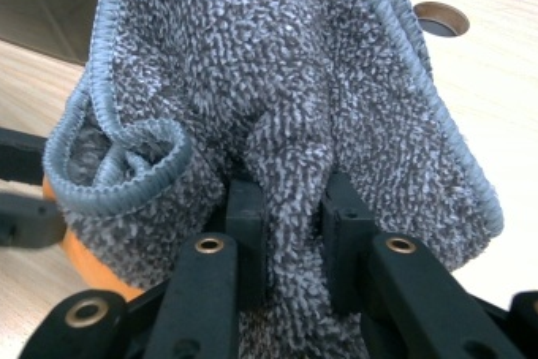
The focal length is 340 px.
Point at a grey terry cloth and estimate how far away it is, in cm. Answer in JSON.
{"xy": [260, 75], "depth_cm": 8.9}
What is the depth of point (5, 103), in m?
0.23
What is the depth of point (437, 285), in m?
0.06
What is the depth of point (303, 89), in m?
0.09
